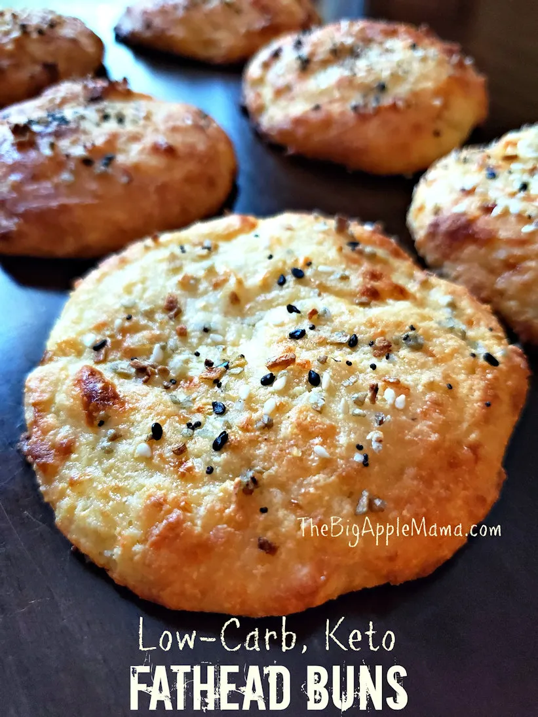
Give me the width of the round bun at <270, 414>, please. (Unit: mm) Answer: 93 mm
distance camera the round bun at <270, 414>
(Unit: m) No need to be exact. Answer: 0.17 m
